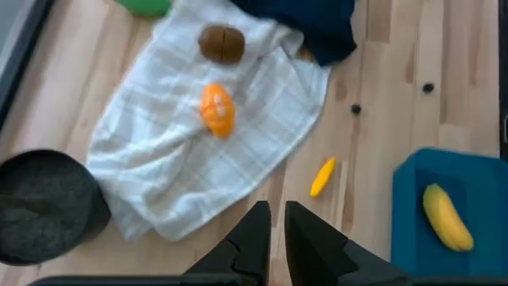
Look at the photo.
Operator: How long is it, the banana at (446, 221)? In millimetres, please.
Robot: about 91 mm
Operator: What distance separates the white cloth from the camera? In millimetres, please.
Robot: about 387 mm
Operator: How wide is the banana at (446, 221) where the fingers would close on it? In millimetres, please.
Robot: about 35 mm
